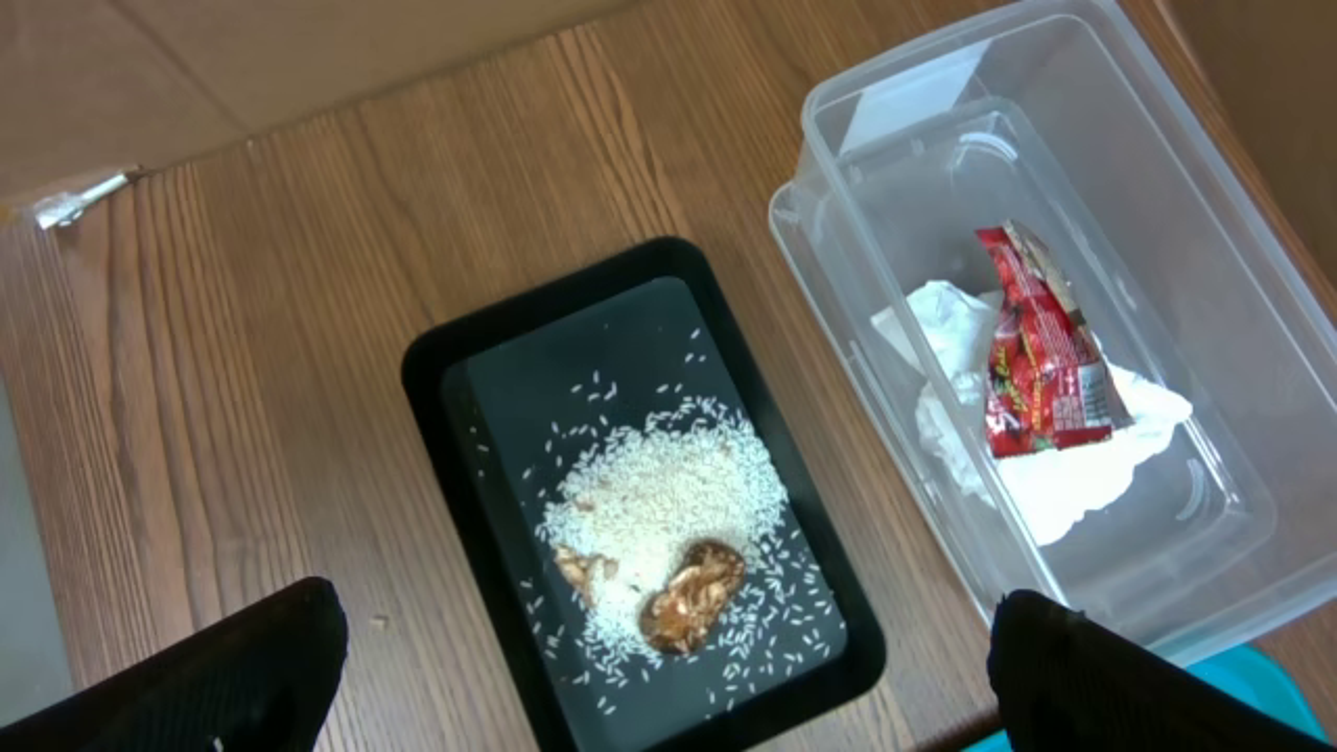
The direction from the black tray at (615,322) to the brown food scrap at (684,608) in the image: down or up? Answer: down
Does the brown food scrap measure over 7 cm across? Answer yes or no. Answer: No.
